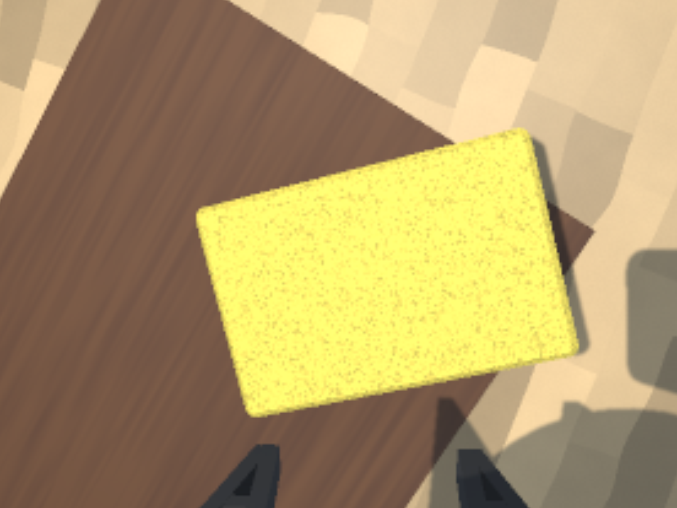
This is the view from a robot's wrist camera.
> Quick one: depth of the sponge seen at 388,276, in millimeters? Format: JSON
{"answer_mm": 265}
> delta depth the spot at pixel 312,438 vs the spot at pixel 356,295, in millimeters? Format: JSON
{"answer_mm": 49}
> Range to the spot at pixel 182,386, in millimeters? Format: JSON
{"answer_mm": 326}
